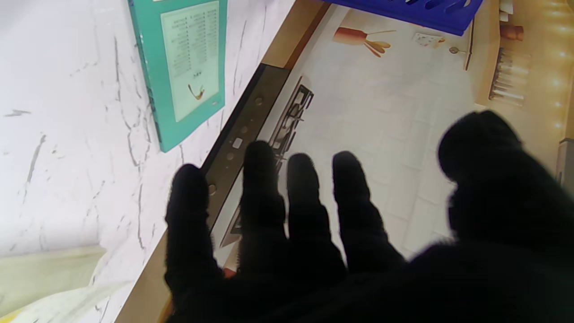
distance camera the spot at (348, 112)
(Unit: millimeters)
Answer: 723 mm
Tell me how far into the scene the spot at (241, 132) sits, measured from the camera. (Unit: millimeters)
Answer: 656 mm
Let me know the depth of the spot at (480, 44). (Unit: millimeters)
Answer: 799 mm
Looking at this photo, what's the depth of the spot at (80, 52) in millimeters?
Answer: 192 mm
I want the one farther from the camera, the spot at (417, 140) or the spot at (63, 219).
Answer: The spot at (417, 140)
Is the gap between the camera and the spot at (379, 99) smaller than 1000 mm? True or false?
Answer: True
